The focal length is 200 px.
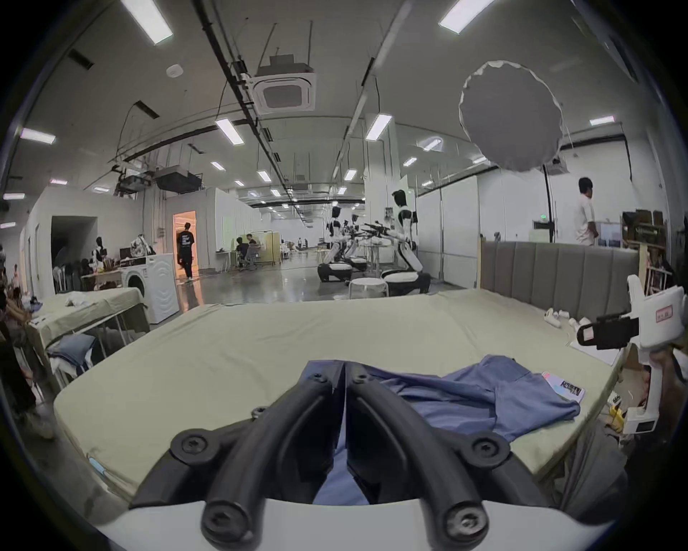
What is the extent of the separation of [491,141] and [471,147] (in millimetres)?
8513

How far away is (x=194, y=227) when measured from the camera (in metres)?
6.056

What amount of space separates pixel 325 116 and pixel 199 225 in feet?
19.152

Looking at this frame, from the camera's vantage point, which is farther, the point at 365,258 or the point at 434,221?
the point at 365,258

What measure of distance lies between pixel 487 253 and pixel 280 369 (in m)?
1.410

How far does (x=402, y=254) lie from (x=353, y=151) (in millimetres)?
6005

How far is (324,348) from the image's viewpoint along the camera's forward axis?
2.062 ft

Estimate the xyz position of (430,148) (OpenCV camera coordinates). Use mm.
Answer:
(3619, -5361, 6979)

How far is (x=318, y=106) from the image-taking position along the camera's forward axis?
4.885 metres

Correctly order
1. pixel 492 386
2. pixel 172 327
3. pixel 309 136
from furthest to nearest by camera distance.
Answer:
pixel 309 136 > pixel 172 327 > pixel 492 386

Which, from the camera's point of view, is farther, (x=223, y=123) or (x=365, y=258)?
(x=365, y=258)

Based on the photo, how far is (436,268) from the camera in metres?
3.766

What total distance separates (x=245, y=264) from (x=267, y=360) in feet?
23.453

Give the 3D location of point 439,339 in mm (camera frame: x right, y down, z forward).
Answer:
(330, 218, 637)

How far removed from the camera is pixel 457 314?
850 millimetres

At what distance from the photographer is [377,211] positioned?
622.8 centimetres

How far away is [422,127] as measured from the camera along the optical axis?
5901mm

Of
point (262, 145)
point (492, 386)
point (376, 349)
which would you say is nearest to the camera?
point (492, 386)

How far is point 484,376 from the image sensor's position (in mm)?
373

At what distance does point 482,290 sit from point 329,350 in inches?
47.36

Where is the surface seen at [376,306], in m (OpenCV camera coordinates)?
(0.173, 0.160, 1.078)

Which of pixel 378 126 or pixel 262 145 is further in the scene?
pixel 262 145

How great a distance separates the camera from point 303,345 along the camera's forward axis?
64.3 cm
